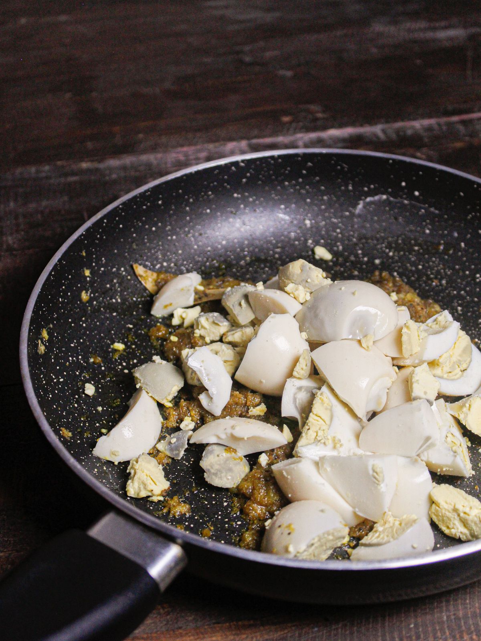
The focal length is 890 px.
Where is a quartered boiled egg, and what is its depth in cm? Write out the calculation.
Location: (348, 312)
Edge pixels: (296, 316), (397, 309)
Apparent size = √((397 - 296)² + (316 - 309)²) = 101 px
True size ≈ 4.7 cm
Depth = focal length · true size / apparent size = 890 · 4.7 / 101 = 41.4 cm
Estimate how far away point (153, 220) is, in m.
0.48
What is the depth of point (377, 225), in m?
0.50
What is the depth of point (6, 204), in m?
0.53
